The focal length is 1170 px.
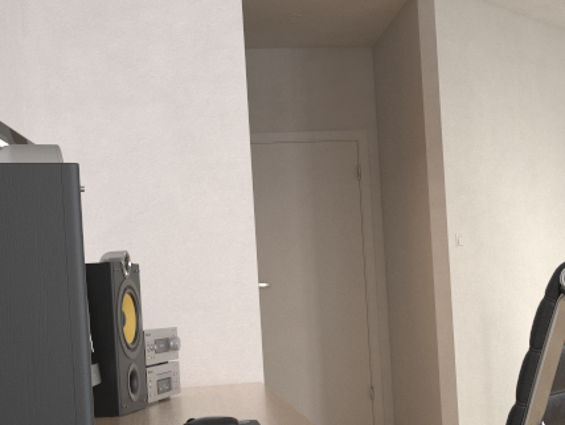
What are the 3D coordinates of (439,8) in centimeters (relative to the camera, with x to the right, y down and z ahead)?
(88, -114, 661)

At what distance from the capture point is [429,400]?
22.2ft

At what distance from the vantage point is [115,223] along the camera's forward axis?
3344mm

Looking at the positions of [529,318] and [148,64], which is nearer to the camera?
[148,64]

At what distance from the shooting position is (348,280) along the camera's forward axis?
26.3 ft

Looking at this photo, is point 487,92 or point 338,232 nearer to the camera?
point 487,92

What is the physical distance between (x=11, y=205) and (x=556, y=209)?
22.8 feet

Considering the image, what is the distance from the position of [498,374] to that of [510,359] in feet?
0.56

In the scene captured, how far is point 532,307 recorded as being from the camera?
7165mm

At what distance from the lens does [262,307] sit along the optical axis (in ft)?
26.0

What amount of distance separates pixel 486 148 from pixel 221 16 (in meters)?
3.73

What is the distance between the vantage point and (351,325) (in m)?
7.98

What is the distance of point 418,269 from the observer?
6.92m

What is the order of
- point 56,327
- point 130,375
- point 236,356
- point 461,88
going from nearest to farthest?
point 56,327
point 130,375
point 236,356
point 461,88

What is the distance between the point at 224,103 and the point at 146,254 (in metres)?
0.48

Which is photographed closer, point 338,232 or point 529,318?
point 529,318

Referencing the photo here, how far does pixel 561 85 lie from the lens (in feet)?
25.4

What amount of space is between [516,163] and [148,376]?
480 cm

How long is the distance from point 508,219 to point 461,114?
77 centimetres

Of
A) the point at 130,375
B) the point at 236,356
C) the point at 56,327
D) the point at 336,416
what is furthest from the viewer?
the point at 336,416

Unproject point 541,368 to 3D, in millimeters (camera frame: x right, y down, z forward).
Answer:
(265, 159, 1175)

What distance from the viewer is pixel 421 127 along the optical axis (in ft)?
21.9

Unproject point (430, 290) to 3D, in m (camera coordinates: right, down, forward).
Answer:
(0.84, 0.44, 6.61)
